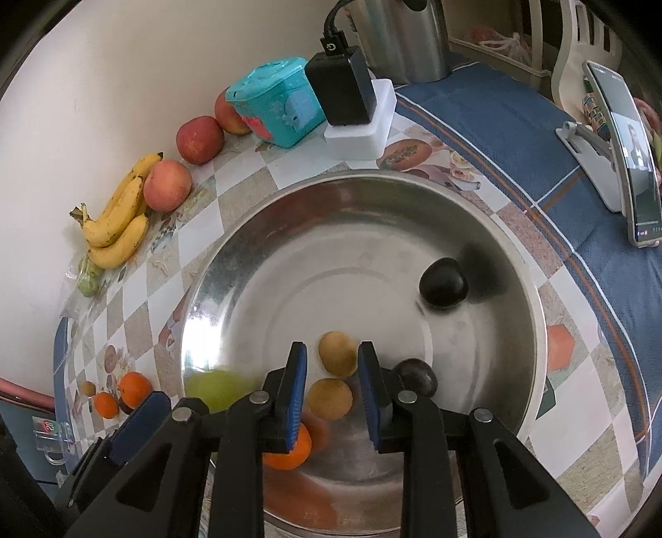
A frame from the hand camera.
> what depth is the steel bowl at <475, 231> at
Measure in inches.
4.9 inches.
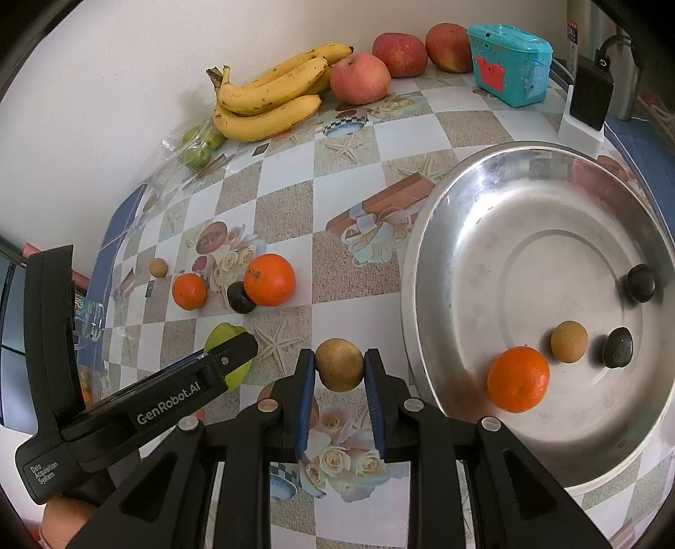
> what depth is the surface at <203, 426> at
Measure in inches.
2.7 inches.
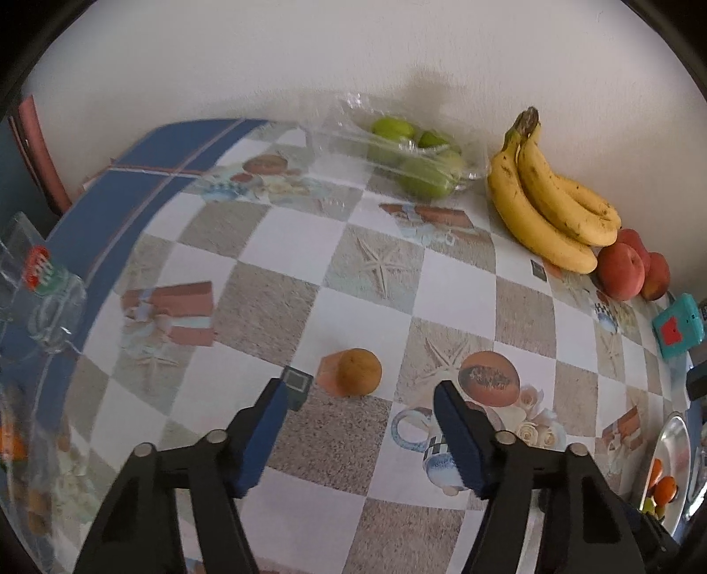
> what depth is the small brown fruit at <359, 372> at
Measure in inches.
5.6 inches.
